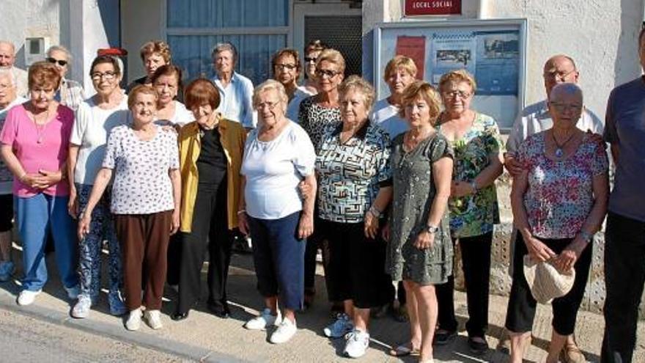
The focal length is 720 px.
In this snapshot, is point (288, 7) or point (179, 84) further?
point (288, 7)

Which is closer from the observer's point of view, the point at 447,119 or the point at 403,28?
the point at 447,119

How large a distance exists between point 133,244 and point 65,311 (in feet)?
2.75

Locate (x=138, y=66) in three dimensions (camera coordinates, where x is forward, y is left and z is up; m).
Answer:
(7.91, 2.01, 1.26)

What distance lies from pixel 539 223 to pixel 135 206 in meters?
2.50

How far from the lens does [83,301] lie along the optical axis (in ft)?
16.7

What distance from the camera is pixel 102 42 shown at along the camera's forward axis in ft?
24.7

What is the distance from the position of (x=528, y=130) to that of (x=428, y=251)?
3.22ft

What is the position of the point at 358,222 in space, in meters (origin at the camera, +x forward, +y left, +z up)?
(4.34, -0.21, -0.25)

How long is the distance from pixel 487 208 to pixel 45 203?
3101 millimetres

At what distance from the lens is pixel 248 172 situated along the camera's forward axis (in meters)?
4.48

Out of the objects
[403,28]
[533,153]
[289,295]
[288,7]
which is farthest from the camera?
[288,7]

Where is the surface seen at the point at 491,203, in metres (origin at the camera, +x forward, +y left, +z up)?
(4.34, -1.01, -0.13)

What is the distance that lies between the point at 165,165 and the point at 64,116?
39.0 inches

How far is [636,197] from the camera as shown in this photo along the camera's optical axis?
3.60 m

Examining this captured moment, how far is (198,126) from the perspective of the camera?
475cm

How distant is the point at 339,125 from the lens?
175 inches

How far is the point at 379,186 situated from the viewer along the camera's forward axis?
4270mm

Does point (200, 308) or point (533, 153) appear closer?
point (533, 153)

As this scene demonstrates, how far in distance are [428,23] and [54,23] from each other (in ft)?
13.2

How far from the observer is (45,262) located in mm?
5586

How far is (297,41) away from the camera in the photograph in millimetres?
7301

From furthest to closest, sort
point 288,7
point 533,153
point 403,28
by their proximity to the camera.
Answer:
point 288,7
point 403,28
point 533,153
